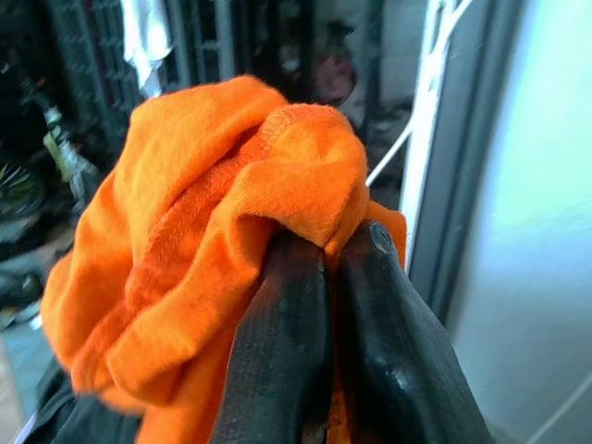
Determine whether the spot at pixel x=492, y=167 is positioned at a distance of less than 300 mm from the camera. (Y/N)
N
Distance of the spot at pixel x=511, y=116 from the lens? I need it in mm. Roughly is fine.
592 mm
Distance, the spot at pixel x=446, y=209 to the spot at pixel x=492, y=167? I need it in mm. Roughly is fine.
107 mm
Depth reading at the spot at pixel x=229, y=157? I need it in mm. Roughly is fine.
96 mm
